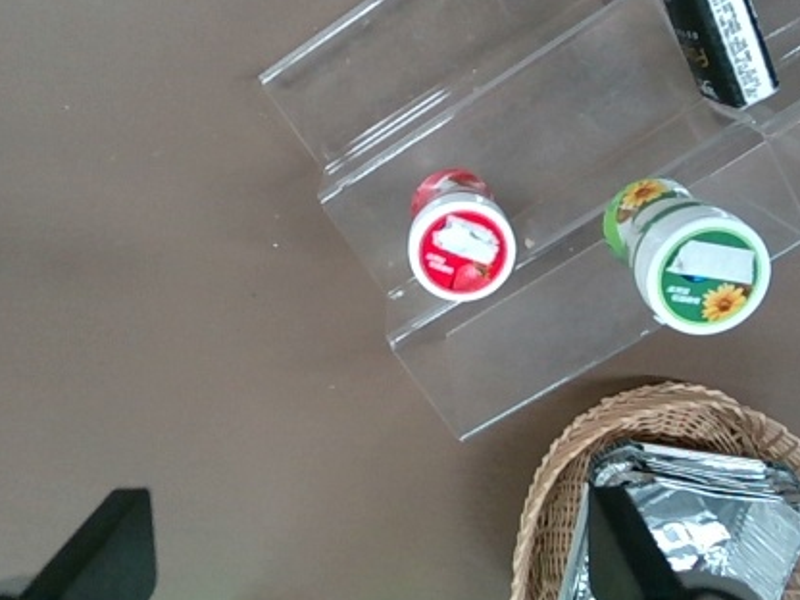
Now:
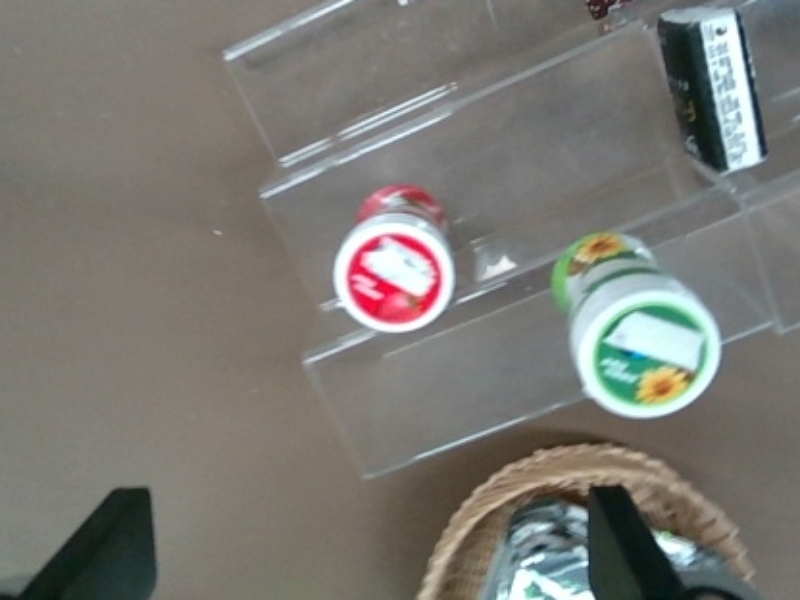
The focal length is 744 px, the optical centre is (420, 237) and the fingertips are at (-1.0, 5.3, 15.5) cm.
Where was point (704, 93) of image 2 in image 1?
[713, 38]
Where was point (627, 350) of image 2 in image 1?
[689, 276]
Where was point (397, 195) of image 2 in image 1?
[445, 179]
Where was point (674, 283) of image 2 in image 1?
[717, 210]
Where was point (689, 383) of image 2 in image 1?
[747, 297]
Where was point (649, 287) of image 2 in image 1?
[697, 217]
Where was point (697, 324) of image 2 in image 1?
[746, 242]
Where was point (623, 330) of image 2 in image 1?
[682, 258]
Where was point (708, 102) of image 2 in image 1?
[718, 47]
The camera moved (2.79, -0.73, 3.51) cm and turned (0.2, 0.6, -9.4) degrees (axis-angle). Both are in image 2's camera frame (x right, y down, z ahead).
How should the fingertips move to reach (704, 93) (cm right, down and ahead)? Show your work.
In image 1: (713, 38)
Lens distortion: small
Without the rotation = (713, 38) rotated by (-0.2, -0.6, 9.4) degrees = (732, 91)
Shift in x = 732 − 704 = 28 px
Pixels from centre = 732 − 420 = 312 px
Depth = (focal length × move right − pixels from centre × move ahead) ÷ shift = (744 × 2.79 − 312 × 3.51) ÷ 28 = (2075.76 − 1095.12) ÷ 28 = 980.64 ÷ 28 = 35.0 cm
Right of the camera = (x − centre x) × depth ÷ focal length = (704 − 420) × 35.0 ÷ 744 = 13.4 cm
Down from the camera = (y − centre y) × depth ÷ focal length = (93 − 237) × 35.0 ÷ 744 = -6.8 cm
From the fingertips = (right, down, depth) − fingertips = (13.4, -6.8, 35.0) − (-1.0, 5.3, 15.5) = (14.4, -12.1, 19.5) cm
Would closing now pinch that exact spot? no
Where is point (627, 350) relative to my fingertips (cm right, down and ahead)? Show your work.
In image 1: (689, 276)
Lens distortion: small
Without the rotation = (689, 276) rotated by (-0.2, -0.6, 9.4) degrees = (670, 321)
Shift in x = 670 − 627 = 43 px
Pixels from centre = 670 − 420 = 250 px
Depth = (focal length × move right − pixels from centre × move ahead) ÷ shift = (744 × 2.79 − 250 × 3.51) ÷ 43 = (2075.76 − 877.5) ÷ 43 = 1198.26 ÷ 43 = 27.9 cm
Right of the camera = (x − centre x) × depth ÷ focal length = (627 − 420) × 27.9 ÷ 744 = 7.8 cm
Down from the camera = (y − centre y) × depth ÷ focal length = (350 − 237) × 27.9 ÷ 744 = 4.2 cm
From the fingertips = (right, down, depth) − fingertips = (7.8, 4.2, 27.9) − (-1.0, 5.3, 15.5) = (8.8, -1.1, 12.4) cm
Would closing now pinch that exact spot? no
